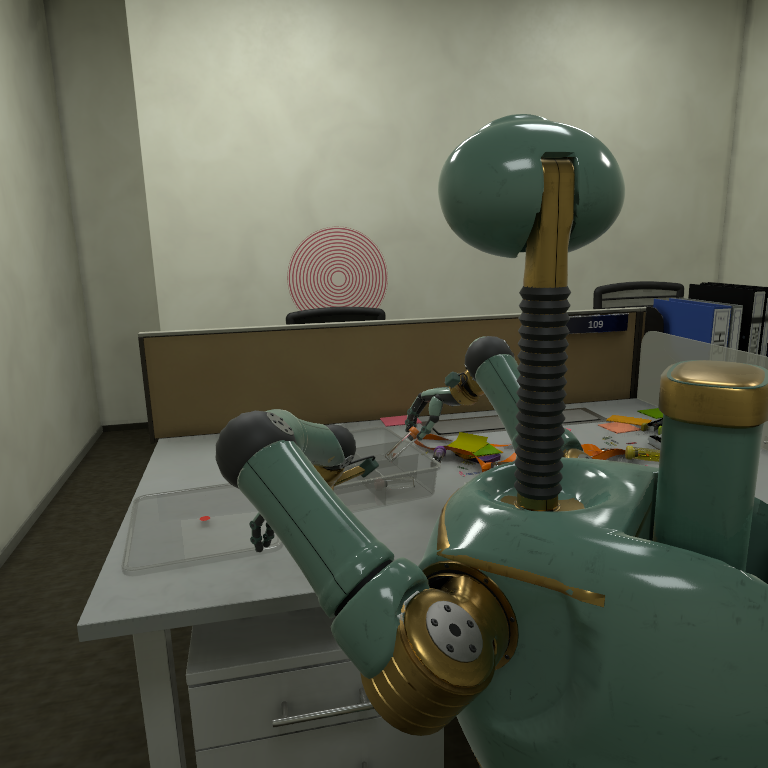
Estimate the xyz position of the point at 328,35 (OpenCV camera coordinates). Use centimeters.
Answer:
(-30.1, -188.9, 328.1)

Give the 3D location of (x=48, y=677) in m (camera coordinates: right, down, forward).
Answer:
(-0.998, 0.873, 1.800)

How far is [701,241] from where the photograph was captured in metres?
4.055

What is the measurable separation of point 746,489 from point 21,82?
147.56 inches

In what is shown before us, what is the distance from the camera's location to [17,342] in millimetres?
2786

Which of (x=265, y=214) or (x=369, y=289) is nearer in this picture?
(x=265, y=214)

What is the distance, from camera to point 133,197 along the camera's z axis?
3881 millimetres

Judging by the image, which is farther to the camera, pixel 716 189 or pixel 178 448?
pixel 716 189

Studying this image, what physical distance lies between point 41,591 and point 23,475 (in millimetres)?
708

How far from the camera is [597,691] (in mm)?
435

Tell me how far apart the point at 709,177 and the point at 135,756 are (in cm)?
433.5

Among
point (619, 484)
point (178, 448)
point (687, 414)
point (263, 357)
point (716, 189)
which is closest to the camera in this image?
point (687, 414)

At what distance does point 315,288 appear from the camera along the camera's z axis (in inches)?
140.29

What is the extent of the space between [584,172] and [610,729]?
0.427 metres

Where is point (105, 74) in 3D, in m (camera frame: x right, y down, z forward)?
(-1.701, -1.891, 3.697)

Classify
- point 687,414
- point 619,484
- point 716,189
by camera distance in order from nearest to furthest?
point 687,414 → point 619,484 → point 716,189

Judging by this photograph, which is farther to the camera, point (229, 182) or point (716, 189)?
point (716, 189)

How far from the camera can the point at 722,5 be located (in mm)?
3723

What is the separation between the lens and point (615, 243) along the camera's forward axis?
3.922 m

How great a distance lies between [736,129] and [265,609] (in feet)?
14.326

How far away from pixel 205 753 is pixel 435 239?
122.80 inches

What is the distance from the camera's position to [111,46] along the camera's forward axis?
12.046 ft

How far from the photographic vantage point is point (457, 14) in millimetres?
3400
